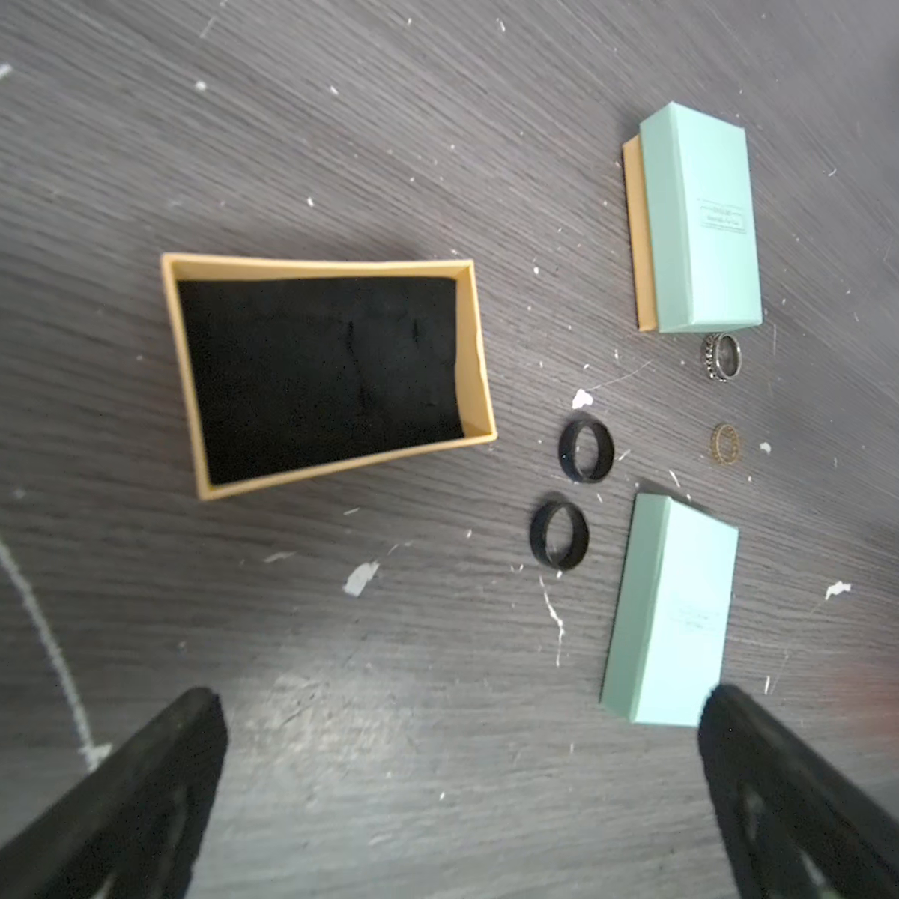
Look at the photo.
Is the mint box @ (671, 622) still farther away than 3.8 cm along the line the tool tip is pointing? yes
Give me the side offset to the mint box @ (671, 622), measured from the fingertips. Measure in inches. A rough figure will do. 3 in to the right
